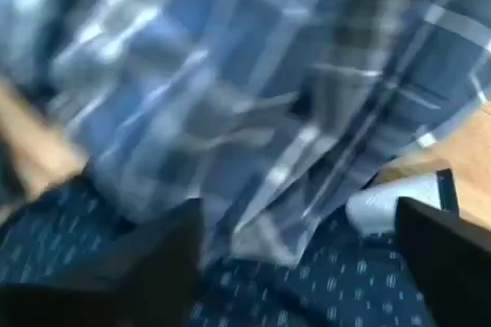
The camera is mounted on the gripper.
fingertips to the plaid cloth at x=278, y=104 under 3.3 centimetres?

nope

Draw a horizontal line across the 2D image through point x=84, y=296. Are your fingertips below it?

nope

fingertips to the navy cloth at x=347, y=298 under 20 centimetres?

yep

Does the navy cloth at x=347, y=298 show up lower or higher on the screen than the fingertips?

lower

